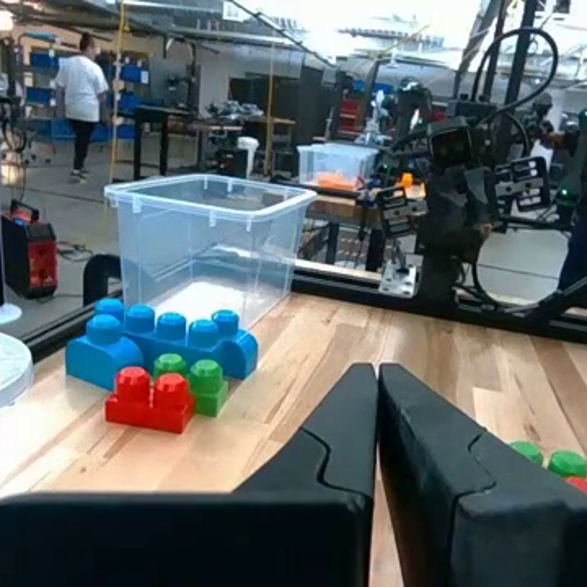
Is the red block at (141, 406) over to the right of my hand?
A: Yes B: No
B

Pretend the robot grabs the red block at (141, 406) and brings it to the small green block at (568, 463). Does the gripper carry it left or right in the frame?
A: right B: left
A

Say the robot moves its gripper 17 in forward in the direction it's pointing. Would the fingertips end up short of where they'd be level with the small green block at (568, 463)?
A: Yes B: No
B

